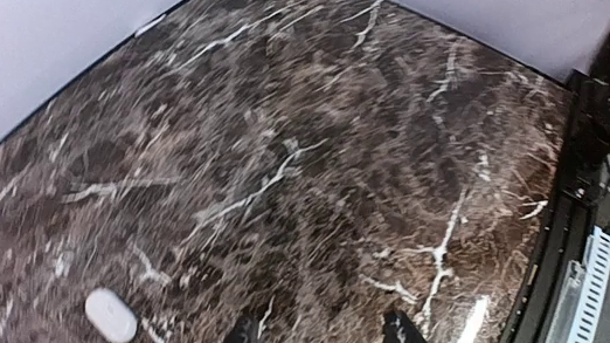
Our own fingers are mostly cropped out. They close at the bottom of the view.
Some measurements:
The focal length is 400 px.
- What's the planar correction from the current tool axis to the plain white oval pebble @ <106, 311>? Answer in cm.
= left by 21.9, then down by 23.8
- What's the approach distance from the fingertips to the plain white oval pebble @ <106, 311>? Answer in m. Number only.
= 0.170
